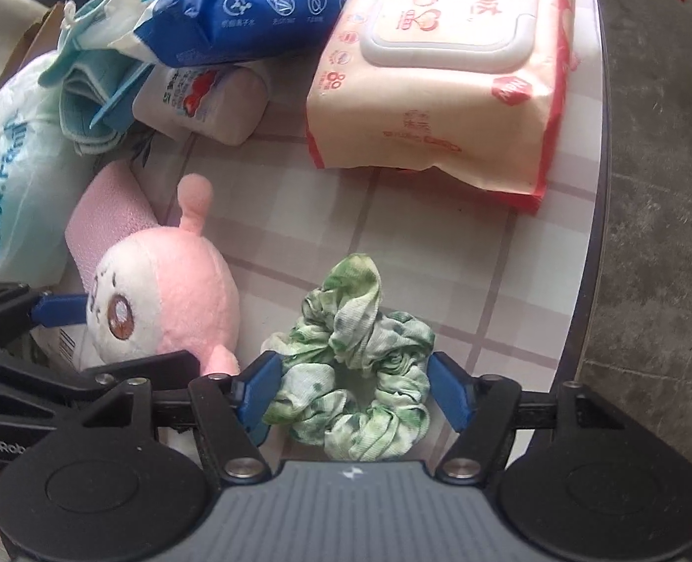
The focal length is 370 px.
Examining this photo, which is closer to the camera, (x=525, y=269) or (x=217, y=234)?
(x=525, y=269)

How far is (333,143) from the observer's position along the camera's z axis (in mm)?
165

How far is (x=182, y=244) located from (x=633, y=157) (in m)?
0.960

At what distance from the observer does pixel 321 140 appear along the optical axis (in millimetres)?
166

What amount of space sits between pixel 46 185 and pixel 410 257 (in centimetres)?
29.4

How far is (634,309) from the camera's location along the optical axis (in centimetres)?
64.6

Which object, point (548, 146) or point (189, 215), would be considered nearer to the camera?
point (548, 146)

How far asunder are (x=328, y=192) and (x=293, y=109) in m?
0.068

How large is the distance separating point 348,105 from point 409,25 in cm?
5.2

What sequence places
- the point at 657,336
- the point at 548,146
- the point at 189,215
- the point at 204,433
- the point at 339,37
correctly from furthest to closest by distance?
the point at 657,336, the point at 189,215, the point at 339,37, the point at 548,146, the point at 204,433

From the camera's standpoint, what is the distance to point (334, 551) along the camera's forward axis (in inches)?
1.55

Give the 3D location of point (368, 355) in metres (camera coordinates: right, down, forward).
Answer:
(0.008, 0.027, 0.131)

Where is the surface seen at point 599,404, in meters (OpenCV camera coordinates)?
(0.062, 0.031, 0.071)

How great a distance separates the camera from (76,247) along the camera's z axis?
0.828ft

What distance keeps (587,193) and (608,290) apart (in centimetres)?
70.3

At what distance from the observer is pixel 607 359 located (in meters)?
0.662

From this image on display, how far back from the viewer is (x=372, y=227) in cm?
19.8

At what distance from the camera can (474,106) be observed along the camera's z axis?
0.126 m

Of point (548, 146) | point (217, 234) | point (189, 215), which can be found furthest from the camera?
point (217, 234)

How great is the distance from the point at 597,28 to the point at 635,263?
2.377ft

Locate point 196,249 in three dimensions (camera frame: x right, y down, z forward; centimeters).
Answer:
(-7.8, -1.6, 18.2)

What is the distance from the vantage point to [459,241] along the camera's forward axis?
180 mm

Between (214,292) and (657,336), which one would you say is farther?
(657,336)
